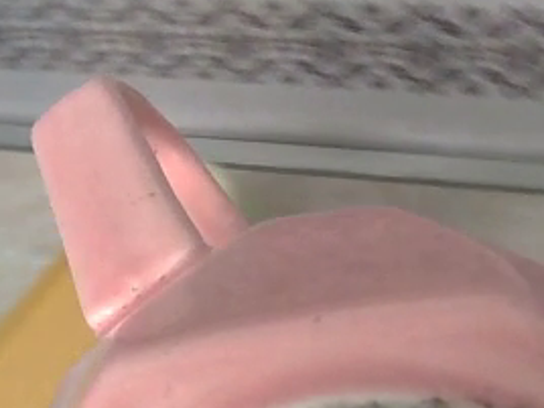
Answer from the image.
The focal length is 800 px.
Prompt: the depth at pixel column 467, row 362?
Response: In camera coordinates, pixel column 467, row 362 has a depth of 6 centimeters.

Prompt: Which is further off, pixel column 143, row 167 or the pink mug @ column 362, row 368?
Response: Comparing pixel column 143, row 167 with the pink mug @ column 362, row 368, the object at greater depth is pixel column 143, row 167.

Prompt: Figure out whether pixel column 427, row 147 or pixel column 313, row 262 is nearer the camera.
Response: The nearer to the camera, of pixel column 313, row 262 and pixel column 427, row 147, is pixel column 313, row 262.

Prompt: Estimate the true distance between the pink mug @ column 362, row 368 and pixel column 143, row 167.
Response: The vector from the pink mug @ column 362, row 368 to pixel column 143, row 167 has a length of 5 centimeters.

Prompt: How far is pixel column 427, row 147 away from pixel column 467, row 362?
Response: The segment joining pixel column 427, row 147 and pixel column 467, row 362 has a length of 49 centimeters.

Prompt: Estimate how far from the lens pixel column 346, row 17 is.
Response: From the lens, pixel column 346, row 17 is about 47 centimeters away.

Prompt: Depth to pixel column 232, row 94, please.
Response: From the look of it, pixel column 232, row 94 is 55 centimeters from the camera.

